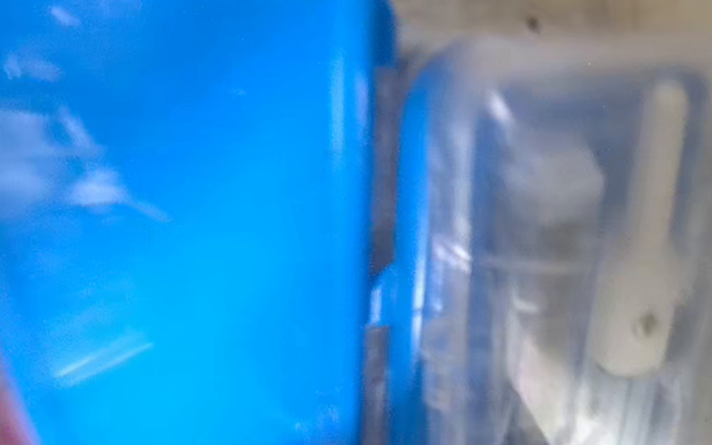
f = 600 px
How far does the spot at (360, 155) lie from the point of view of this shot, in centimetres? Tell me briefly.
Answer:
The distance between the lens and the spot at (360, 155) is 7.4 cm.
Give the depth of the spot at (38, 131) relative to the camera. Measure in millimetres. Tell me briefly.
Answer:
The z-distance from the camera to the spot at (38, 131) is 71 mm.
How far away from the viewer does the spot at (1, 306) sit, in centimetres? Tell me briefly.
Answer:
The camera is separated from the spot at (1, 306) by 8.2 cm.
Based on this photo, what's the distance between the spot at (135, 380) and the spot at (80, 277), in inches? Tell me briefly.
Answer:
The spot at (135, 380) and the spot at (80, 277) sit about 0.6 in from each other.
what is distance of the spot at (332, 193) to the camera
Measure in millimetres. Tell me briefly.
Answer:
The spot at (332, 193) sits 75 mm from the camera.
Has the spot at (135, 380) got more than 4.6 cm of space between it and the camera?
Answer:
yep
